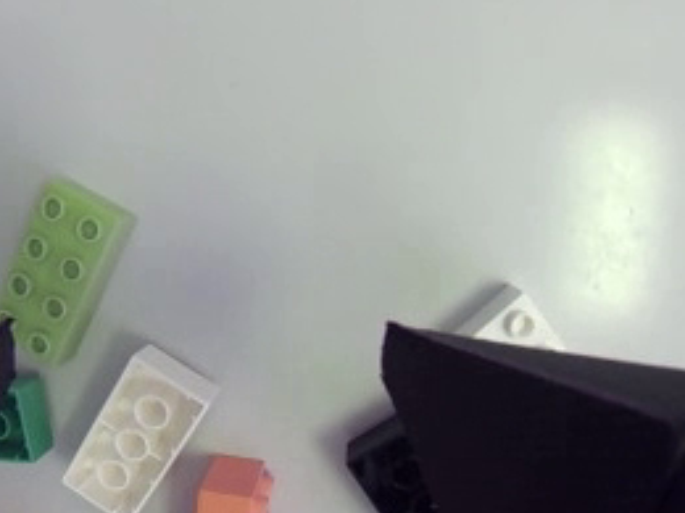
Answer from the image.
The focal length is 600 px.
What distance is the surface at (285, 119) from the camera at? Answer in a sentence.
It's 20.6 centimeters away.
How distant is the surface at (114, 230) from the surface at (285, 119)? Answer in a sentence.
My estimate is 7.1 centimeters.
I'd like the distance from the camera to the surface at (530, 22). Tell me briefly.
Estimated at 20.2 centimeters.
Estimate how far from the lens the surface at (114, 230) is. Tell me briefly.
Somewhere near 19.2 centimeters.
